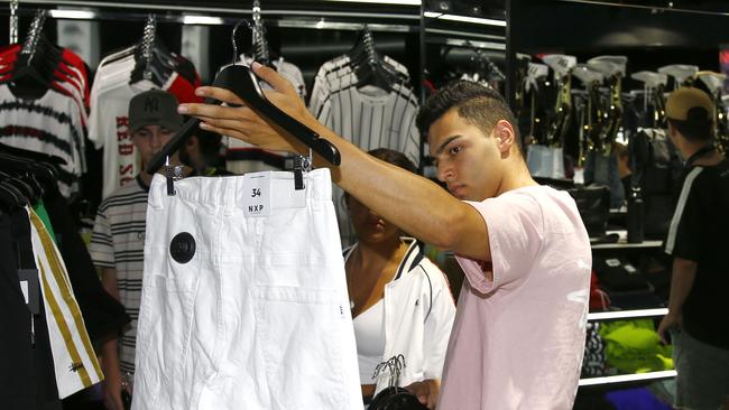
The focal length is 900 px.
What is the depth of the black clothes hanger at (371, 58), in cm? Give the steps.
Endpoints: (362, 29), (400, 82)
Real size ≈ 34.7 cm
Size in the image = sqrt((400 - 362)^2 + (82 - 29)^2) = 65 px
Distance = focal length * real size / size in the image = 900 * 34.7 / 65 = 480.5 cm
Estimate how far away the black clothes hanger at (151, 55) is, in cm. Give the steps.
Endpoints: (154, 14), (145, 80)
Real size ≈ 33.9 cm
Size in the image = sqrt((154 - 145)^2 + (80 - 14)^2) = 67 px
Distance = focal length * real size / size in the image = 900 * 33.9 / 67 = 455.4 cm
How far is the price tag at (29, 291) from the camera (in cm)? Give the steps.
Endpoints: (27, 268), (33, 315)
Real size ≈ 12.3 cm
Size in the image = sqrt((33 - 27)^2 + (315 - 268)^2) = 47 px
Distance = focal length * real size / size in the image = 900 * 12.3 / 47 = 235.5 cm
